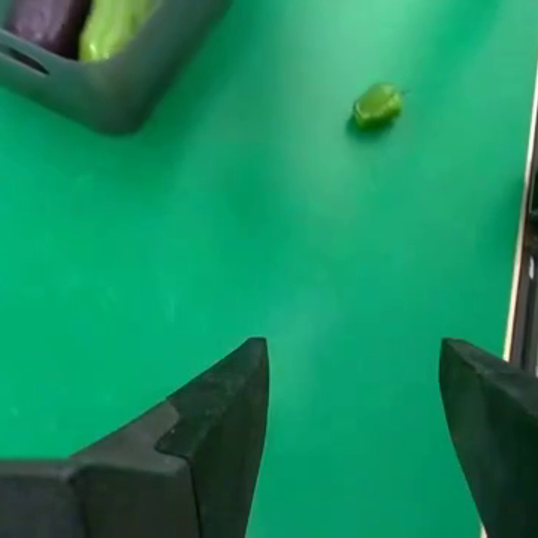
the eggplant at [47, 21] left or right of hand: left
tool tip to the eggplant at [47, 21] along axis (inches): 9.3
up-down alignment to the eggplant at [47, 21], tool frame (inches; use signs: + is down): -4.0
